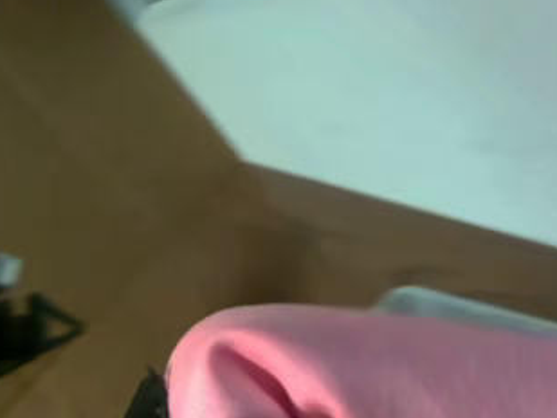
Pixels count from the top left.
Point [53, 272] sits 1.03 metres from the camera.
Ranking point [527, 123] and point [161, 345] by depth, the farther comes out as point [161, 345].
In this image, point [109, 330] is behind point [238, 391] by roughly 0.96 metres.
